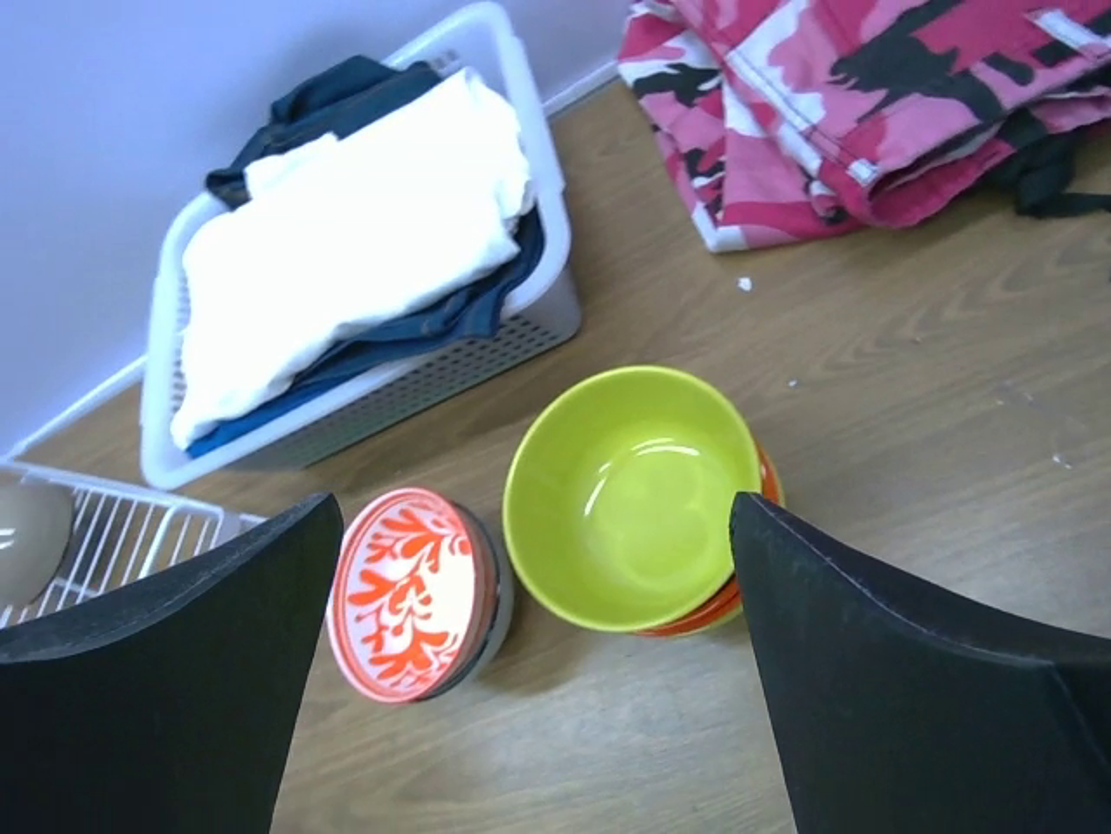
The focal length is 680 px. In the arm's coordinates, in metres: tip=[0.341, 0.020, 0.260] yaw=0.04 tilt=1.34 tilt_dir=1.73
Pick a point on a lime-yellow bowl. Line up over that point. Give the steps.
Lime-yellow bowl: pixel (631, 468)
Going straight down, the gripper lands at: (708, 601)
Error right in the image ≈ -0.041 m
Error up in the image ≈ 0.072 m
Image right, in the arm's axes = (cos(yaw), sin(yaw)) = (cos(0.04), sin(0.04)) = (0.999, 0.040)
Image up, in the arm's axes = (-sin(yaw), cos(yaw)) = (-0.040, 0.999)
Move = error right × image right + error up × image up = -0.041 × (0.999, 0.040) + 0.072 × (-0.040, 0.999) = (-0.044, 0.070) m
New position = tip + move = (0.341, 0.020) + (-0.044, 0.070) = (0.297, 0.090) m
Length of the move = √((-0.044)² + 0.070²) = 0.083 m
Lined up before moving (within 0.02 m)? 0.083 ≥ 0.02, so no
